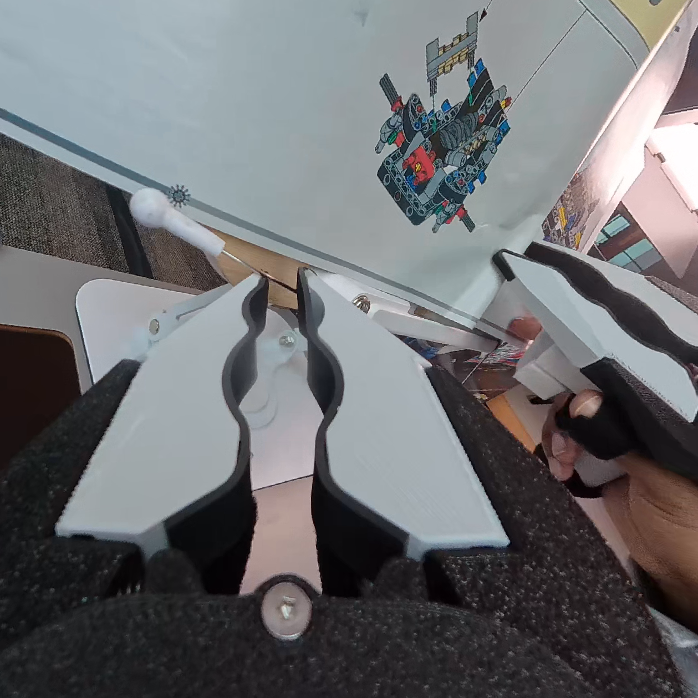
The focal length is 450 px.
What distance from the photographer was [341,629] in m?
0.05

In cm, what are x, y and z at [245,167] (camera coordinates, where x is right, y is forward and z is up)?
(-3.1, 12.3, 5.3)

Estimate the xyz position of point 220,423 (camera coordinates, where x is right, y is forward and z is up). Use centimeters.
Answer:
(-2.4, 8.0, -1.3)

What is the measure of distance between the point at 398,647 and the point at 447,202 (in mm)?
167

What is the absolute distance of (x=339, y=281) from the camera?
0.561 ft

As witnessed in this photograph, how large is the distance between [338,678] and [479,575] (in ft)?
0.08

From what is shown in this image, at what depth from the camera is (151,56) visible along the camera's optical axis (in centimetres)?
9.8

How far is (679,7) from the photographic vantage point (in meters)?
0.20

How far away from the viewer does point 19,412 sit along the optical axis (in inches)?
8.21

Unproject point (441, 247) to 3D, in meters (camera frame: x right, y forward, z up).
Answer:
(0.038, 0.201, 0.046)

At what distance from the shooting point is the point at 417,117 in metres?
0.15

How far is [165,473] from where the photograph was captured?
0.07m

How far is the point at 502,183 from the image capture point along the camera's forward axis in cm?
20.3

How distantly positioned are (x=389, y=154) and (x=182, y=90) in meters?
0.07

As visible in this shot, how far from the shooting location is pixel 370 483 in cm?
7.4

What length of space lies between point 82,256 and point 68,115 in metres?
1.32
